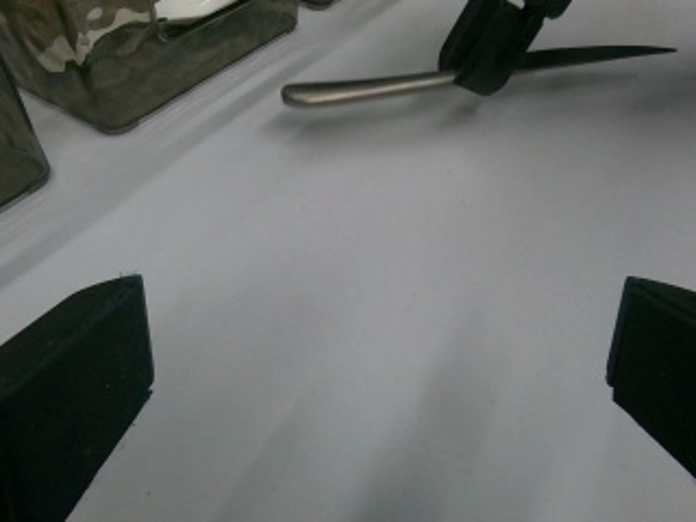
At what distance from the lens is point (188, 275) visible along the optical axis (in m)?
0.169

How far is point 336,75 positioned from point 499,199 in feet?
0.391

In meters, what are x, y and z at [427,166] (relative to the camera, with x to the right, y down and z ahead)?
(0.037, -0.045, 0.225)

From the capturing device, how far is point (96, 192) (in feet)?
0.619

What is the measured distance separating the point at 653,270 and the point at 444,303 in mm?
95

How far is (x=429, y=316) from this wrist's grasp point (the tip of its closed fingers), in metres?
0.062

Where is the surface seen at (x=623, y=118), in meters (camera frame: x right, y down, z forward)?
(0.157, -0.082, 0.272)

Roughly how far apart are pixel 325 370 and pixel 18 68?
200 mm

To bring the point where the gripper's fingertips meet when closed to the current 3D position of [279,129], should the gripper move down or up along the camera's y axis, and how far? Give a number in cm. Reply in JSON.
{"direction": "up", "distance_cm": 7.2}

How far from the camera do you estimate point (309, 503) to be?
0.416 feet

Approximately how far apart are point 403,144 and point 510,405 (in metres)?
0.134

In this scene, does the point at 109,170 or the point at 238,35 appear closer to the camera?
the point at 109,170

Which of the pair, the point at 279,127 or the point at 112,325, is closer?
the point at 112,325

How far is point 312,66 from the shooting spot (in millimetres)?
270

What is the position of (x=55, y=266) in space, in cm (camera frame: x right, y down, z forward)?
(-10.4, 0.2, 16.4)

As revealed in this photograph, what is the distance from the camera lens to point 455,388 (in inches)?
6.06

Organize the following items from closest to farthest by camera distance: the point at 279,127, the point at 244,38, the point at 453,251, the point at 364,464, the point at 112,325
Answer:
the point at 112,325 < the point at 364,464 < the point at 453,251 < the point at 279,127 < the point at 244,38

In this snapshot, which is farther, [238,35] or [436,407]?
[238,35]

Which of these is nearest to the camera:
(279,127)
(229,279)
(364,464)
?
(364,464)

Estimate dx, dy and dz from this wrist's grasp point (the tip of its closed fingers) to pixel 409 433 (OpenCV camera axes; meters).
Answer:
(0.012, 0.045, 0.029)

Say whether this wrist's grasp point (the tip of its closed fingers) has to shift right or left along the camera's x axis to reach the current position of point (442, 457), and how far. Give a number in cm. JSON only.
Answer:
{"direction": "right", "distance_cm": 2.1}

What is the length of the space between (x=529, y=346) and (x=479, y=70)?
127 millimetres

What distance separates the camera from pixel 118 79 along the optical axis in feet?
0.643

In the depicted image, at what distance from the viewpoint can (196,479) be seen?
0.127 m

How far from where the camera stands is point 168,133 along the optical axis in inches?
8.55

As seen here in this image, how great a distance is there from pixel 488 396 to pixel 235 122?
16.7 centimetres

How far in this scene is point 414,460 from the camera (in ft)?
0.452
